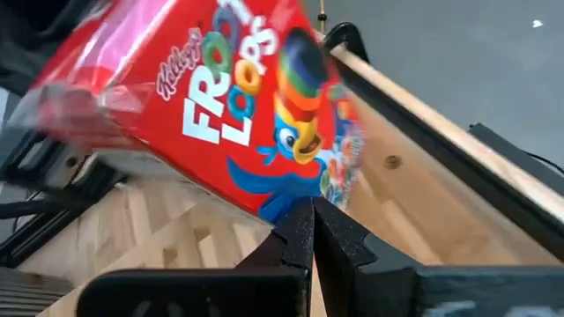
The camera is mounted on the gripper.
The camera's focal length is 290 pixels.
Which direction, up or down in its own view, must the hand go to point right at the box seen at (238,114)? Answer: up
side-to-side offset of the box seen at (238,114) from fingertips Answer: 1.0 inches to the left
